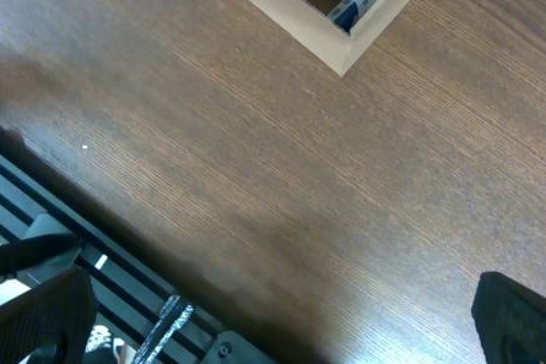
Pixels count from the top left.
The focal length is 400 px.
How far ahead of the fingertips is the box @ (302, 10), measured along the gripper's pointing direction?
A) 7 centimeters
B) 12 centimeters
C) 20 centimeters
C

Using the camera on my hand, how far up or down is the box @ (302, 10) from where I point?
A) down by 4 centimeters
B) up by 4 centimeters
B

I need to line up with the box @ (302, 10). How far sideways?
right by 1 centimeter

